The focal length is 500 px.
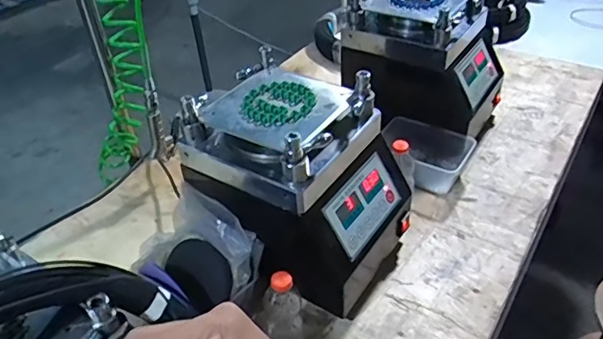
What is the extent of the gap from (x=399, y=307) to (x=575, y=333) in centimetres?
103.2

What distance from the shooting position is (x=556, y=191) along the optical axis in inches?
36.36

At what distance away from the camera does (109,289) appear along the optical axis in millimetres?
435

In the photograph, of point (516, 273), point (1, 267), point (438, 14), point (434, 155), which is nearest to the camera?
point (1, 267)

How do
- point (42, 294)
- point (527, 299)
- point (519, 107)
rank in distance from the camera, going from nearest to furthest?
point (42, 294) < point (519, 107) < point (527, 299)

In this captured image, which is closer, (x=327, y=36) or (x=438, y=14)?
(x=438, y=14)

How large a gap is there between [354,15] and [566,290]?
120.0 cm

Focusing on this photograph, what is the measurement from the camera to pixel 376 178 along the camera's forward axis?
0.746 meters

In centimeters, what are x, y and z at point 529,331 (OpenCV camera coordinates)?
(66.8, 47.4, 145.9)

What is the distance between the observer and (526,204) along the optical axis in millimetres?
897

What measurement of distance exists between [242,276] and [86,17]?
0.542 metres

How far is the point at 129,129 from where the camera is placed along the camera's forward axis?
3.352 ft

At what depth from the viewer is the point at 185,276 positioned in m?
0.731

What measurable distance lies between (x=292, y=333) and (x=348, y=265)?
4.94 inches

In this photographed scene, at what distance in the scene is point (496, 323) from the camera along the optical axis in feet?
2.347

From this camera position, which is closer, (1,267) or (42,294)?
(42,294)

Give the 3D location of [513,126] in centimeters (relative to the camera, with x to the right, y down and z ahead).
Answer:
(46.0, -9.4, 108.2)

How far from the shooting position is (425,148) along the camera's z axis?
3.351ft

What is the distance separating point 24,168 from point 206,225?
2.264 m

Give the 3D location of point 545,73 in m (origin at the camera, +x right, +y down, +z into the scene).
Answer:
(0.594, -0.233, 1.210)

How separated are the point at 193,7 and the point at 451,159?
5.302ft

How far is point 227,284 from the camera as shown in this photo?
69.7cm

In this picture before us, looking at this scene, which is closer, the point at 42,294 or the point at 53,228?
the point at 42,294
